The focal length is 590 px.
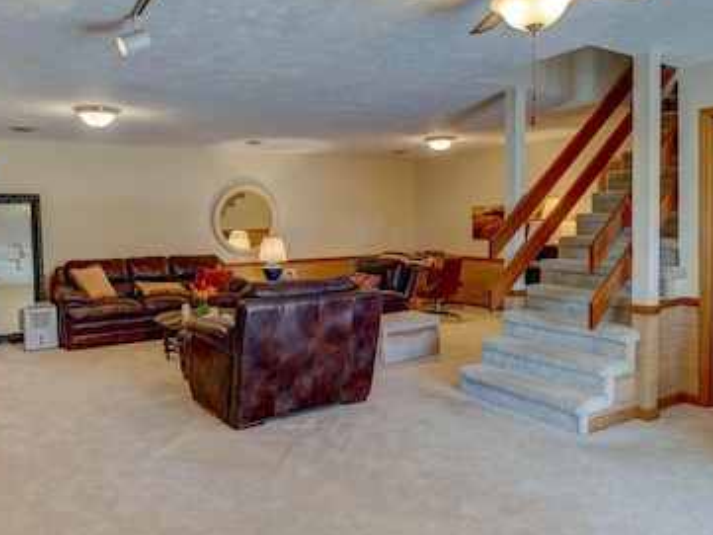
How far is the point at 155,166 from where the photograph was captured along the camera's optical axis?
7.40 m

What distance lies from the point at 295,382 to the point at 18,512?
1759 millimetres

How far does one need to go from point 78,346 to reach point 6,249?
60.0 inches

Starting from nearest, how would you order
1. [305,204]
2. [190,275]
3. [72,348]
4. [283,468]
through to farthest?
[283,468] → [72,348] → [190,275] → [305,204]

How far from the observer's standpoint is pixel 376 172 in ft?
31.6

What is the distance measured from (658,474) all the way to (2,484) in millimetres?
3341

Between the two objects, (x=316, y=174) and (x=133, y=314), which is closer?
(x=133, y=314)

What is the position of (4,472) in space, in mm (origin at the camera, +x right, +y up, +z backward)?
(-1881, -1097, -3020)

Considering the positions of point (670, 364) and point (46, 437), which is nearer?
point (46, 437)

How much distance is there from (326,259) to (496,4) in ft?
23.1

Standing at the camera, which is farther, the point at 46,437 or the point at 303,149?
the point at 303,149

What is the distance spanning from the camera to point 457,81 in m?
4.42

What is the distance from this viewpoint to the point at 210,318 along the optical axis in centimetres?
399

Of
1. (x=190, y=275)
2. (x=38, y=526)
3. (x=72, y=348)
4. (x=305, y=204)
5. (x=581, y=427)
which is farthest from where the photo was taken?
(x=305, y=204)

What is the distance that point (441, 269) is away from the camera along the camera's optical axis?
7.94 m

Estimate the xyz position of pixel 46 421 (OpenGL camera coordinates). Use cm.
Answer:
(-207, -103, -378)

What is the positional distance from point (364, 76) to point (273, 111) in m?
1.45

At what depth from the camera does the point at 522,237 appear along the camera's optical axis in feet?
16.7

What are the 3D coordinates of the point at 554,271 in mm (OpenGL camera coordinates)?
(1555, -20, -4933)

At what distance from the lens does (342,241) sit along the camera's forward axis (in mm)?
9405

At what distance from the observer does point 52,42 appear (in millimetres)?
3042

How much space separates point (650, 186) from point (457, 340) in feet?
9.84

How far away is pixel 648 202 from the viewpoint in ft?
13.2
